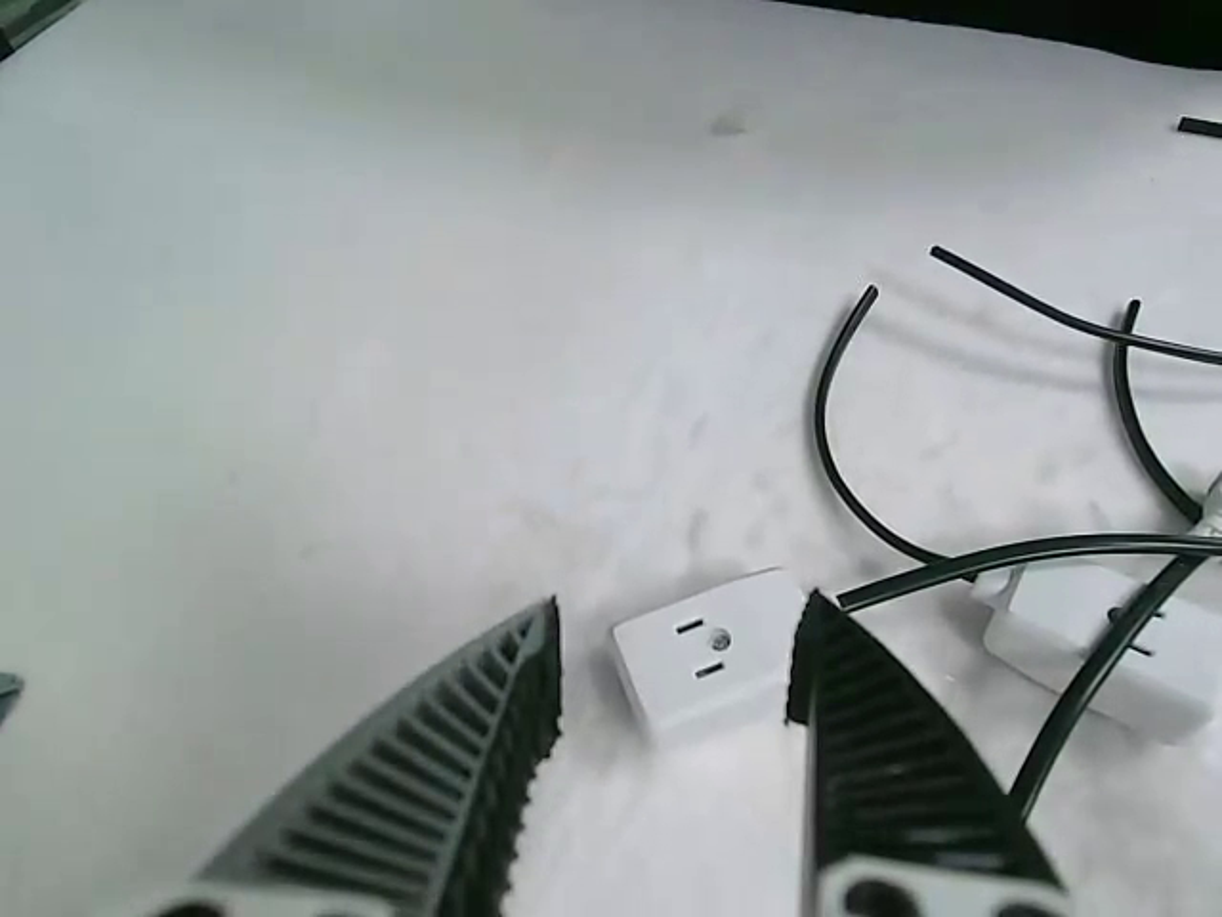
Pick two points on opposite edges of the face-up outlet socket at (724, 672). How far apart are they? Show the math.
Physical size ~ 2.6 cm
Opposite edges: (696, 595), (740, 715)
Size in the image = sqrt((740 - 696)**2 + (715 - 595)**2) = 128 px
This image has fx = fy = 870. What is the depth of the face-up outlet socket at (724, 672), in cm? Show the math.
Depth = focal length * physical size / size in the image = 870 * 2.6 / 128 = 17.7 cm
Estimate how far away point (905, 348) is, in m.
0.246
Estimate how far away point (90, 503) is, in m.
0.223
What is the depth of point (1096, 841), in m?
0.176
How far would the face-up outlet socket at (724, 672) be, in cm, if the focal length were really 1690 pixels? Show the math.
Depth = focal length * physical size / size in the image = 1690 * 2.6 / 128 = 34.3 cm
